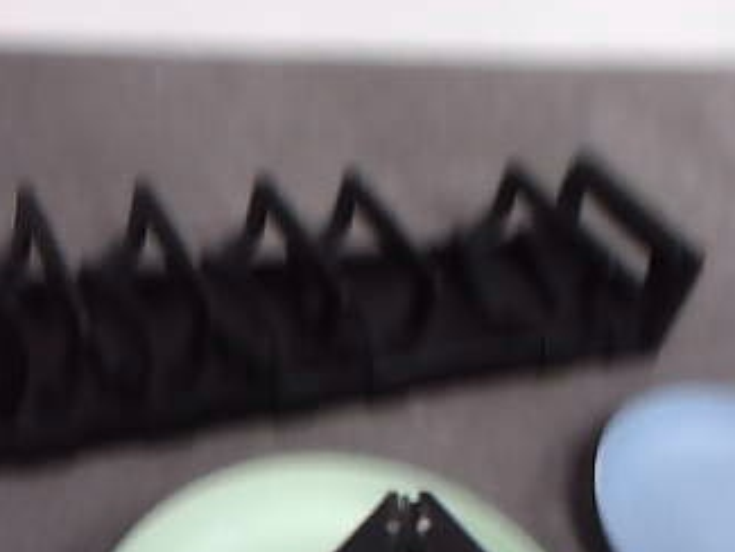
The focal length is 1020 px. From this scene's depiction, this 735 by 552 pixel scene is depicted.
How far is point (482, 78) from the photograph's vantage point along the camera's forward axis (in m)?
0.899

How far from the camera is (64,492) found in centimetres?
43.8

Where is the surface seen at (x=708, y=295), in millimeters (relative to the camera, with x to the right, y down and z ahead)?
(233, 13, 692)

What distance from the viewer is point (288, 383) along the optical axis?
1.609ft

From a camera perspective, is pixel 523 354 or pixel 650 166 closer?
pixel 523 354

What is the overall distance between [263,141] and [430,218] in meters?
0.130

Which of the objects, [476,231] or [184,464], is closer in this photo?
[184,464]

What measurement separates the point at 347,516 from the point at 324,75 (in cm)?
46.5

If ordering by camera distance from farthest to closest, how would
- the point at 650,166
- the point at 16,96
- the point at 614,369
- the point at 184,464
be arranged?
the point at 650,166 > the point at 16,96 > the point at 614,369 > the point at 184,464

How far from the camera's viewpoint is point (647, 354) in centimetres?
61.1

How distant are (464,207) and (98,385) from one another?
32.3cm

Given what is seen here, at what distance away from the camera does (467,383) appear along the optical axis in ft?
1.811

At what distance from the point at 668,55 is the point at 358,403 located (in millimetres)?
690

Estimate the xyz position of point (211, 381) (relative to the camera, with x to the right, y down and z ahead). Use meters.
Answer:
(-0.074, 0.050, 0.486)

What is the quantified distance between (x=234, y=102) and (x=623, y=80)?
40.9 centimetres

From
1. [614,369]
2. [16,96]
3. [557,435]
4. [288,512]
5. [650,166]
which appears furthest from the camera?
[650,166]

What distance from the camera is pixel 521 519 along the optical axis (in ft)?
1.593

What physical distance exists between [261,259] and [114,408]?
136 millimetres

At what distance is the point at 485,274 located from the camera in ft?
1.974

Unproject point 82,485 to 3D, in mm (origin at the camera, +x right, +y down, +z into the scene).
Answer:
(-122, 90, 444)

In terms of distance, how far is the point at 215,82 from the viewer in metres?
0.772

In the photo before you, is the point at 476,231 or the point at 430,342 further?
the point at 476,231

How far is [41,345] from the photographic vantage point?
47.7 cm
